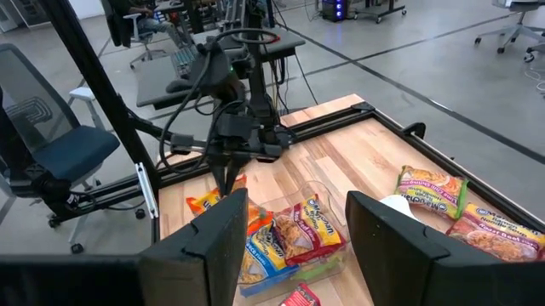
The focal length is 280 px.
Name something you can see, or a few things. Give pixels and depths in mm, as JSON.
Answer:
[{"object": "bin", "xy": [294, 234], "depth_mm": 521}]

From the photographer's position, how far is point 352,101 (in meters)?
1.027

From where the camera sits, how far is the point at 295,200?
0.702m

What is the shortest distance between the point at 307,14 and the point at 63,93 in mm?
4440

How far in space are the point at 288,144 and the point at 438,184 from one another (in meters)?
0.417

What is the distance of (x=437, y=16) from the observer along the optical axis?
4404 millimetres

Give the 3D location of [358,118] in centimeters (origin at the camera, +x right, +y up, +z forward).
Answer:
(29.0, 12.0, 93.1)

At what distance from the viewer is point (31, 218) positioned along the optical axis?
2.015 m

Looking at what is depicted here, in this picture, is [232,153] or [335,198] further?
[335,198]

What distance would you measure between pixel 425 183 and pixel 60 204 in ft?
3.052

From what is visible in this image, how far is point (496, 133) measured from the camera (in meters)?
2.088

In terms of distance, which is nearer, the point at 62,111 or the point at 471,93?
the point at 62,111

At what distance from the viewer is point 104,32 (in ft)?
17.728

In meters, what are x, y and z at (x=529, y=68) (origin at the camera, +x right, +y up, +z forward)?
(2.571, 0.861, 2.758)

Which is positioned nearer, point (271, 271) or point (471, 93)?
point (271, 271)

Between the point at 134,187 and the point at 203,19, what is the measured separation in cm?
339.2

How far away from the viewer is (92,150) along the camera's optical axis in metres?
1.610

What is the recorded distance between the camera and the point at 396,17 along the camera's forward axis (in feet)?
15.194
